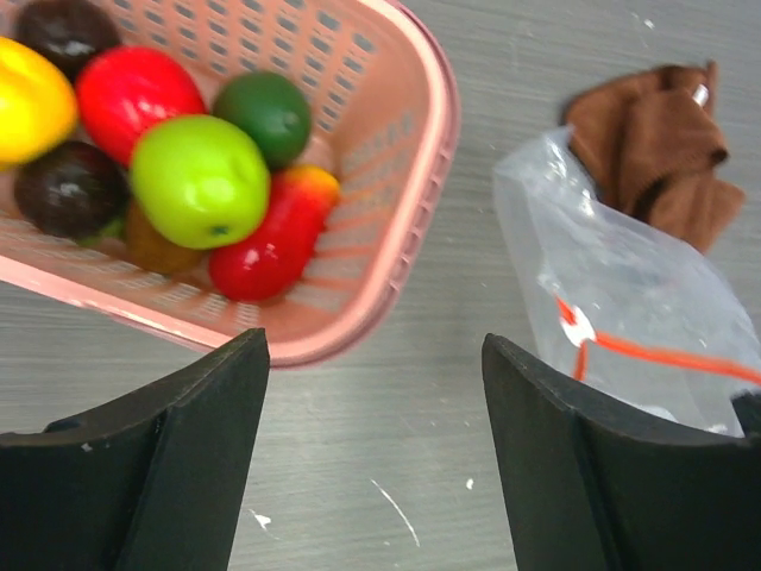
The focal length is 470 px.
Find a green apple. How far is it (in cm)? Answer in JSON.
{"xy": [200, 179], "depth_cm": 25.7}
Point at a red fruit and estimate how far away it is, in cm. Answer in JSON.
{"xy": [137, 89], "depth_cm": 28.5}
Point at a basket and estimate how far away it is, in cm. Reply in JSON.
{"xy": [404, 190], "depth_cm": 23.5}
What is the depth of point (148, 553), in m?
0.077
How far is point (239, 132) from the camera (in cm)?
27.7
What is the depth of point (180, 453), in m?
0.084
